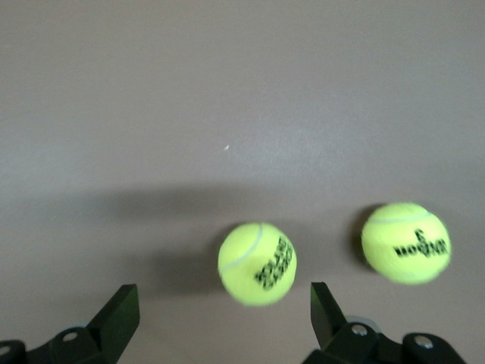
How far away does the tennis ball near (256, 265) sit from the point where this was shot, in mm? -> 227 millimetres or so.
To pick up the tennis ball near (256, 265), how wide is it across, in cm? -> I'd put it at 6.4 centimetres.
